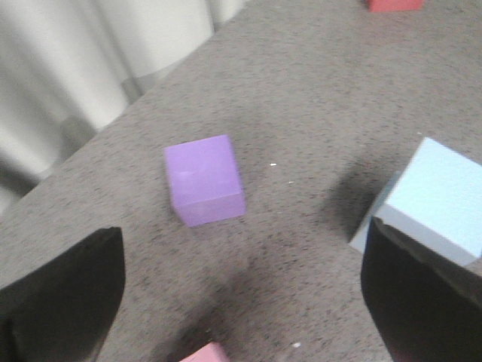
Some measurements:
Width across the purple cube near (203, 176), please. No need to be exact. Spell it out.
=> Six centimetres
